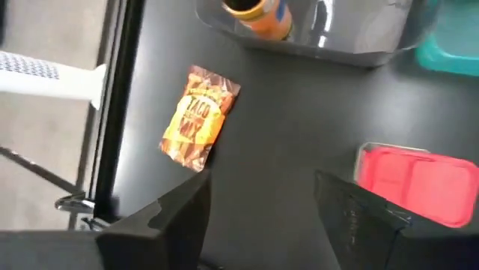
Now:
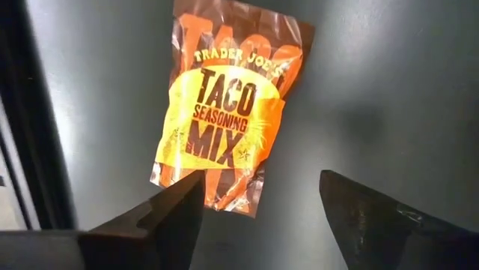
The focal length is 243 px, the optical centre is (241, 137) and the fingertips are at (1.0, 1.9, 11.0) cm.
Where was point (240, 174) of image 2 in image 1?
[197, 147]
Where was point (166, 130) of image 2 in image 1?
[172, 121]
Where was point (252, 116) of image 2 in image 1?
[206, 119]
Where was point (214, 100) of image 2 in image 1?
[193, 110]
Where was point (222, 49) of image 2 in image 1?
[201, 89]
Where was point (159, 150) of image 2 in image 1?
[166, 131]
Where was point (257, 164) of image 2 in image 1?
[206, 143]
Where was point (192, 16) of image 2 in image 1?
[194, 74]
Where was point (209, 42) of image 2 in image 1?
[197, 85]
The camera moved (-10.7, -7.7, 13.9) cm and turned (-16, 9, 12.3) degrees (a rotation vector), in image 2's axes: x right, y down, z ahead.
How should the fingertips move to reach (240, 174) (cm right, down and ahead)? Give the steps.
In image 1: (197, 147)
Lens distortion: small
With the camera's turn undone = (197, 147) rotated by (16, -9, -12.3) degrees = (150, 92)
Shift in x = 150 - 240 = -90 px
Pixels from centre = 150 - 241 = -91 px
Depth = (focal length * move right - pixels from centre * move ahead) / shift = (243 * (-10.7) - (-91) * 13.9) / (-90) = (-2600.1 - (-1264.9)) / (-90) = -1335.2 / (-90) = 14.8 cm
Right of the camera = (x - centre x) * depth / focal length = (240 - 241) * 14.8 / 243 = -0.1 cm
Down from the camera = (y - centre y) * depth / focal length = (174 - 137) * 14.8 / 243 = 2.3 cm
From the fingertips = (right, down, depth) - fingertips = (-0.1, 2.3, 14.8) - (1.0, 1.9, 11.0) = (-1.1, 0.4, 3.8) cm
Is that point where the fingertips would close? no
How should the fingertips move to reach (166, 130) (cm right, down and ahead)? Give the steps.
In image 1: (172, 121)
Lens distortion: small
With the camera's turn undone = (172, 121) rotated by (16, -9, -12.3) degrees = (114, 69)
Shift in y = 69 - 130 = -61 px
Pixels from centre = 69 - 137 = -68 px
Depth = (focal length * move down - pixels from centre * move ahead) / shift = (243 * (-7.7) - (-68) * 13.9) / (-61) = (-1871.1 - (-945.2)) / (-61) = -925.9 / (-61) = 15.2 cm
Right of the camera = (x - centre x) * depth / focal length = (166 - 241) * 15.2 / 243 = -4.7 cm
Down from the camera = (y - centre y) * depth / focal length = (130 - 137) * 15.2 / 243 = -0.4 cm
From the fingertips = (right, down, depth) - fingertips = (-4.7, -0.4, 15.2) - (1.0, 1.9, 11.0) = (-5.7, -2.3, 4.2) cm
Is that point where the fingertips would close? no
